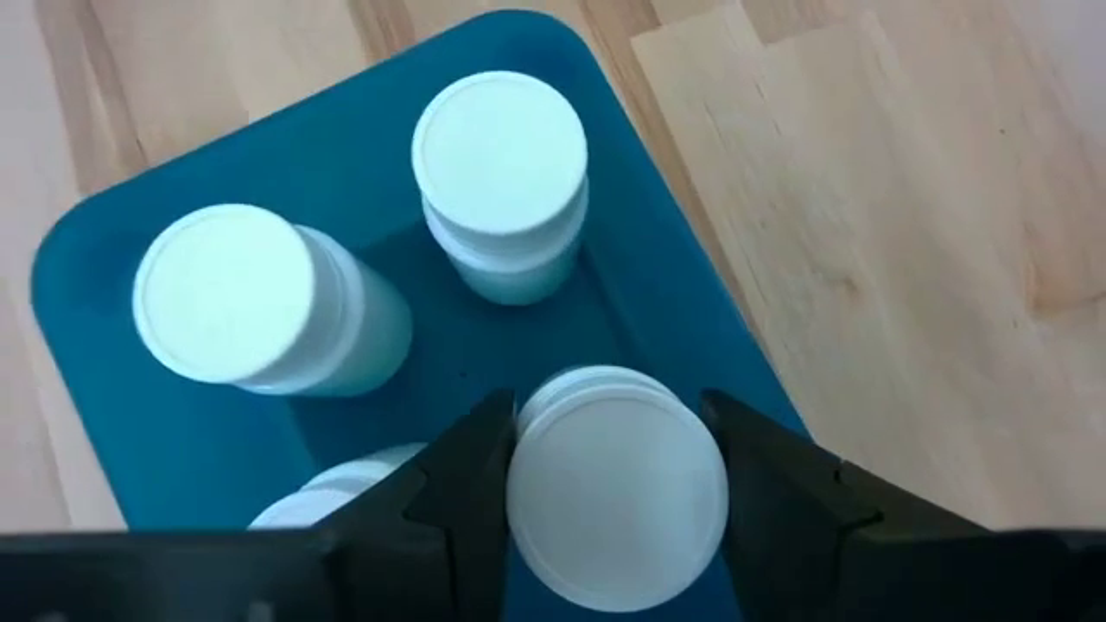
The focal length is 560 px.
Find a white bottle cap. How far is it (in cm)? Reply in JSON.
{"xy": [616, 476], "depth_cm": 8.6}
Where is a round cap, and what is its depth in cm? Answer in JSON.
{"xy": [502, 144], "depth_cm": 11.1}
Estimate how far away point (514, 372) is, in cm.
17.7
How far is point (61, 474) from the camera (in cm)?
16.8
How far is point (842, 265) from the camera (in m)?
0.185
